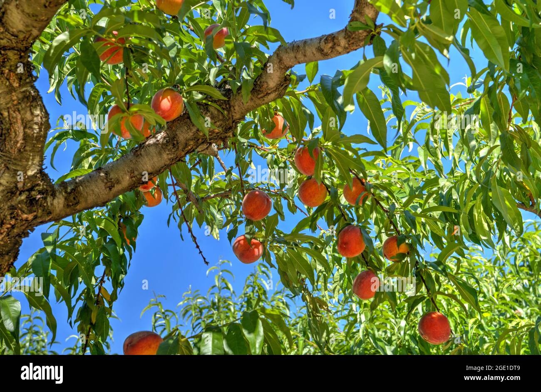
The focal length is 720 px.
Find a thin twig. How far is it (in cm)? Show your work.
Pixel: (185, 220)
Edges: (169, 169), (206, 264)
Apparent size = sqrt((206 - 169)^2 + (264 - 169)^2) = 102 px
True size ≈ 23.7 cm
Depth = focal length * true size / apparent size = 720 * 23.7 / 102 = 167.3 cm
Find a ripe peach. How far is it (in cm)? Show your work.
Pixel: (142, 343)
Edges: (122, 347), (162, 339)
Apparent size = sqrt((162 - 122)^2 + (347 - 339)^2) = 41 px
True size ≈ 7.8 cm
Depth = focal length * true size / apparent size = 720 * 7.8 / 41 = 137.0 cm
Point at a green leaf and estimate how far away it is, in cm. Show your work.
Pixel: (43, 307)
Edges: (32, 283), (55, 338)
Apparent size = sqrt((55 - 32)^2 + (338 - 283)^2) = 60 px
True size ≈ 11.1 cm
Depth = focal length * true size / apparent size = 720 * 11.1 / 60 = 133.2 cm
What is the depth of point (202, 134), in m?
1.438
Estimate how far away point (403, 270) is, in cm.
149.1
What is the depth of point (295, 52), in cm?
133.5
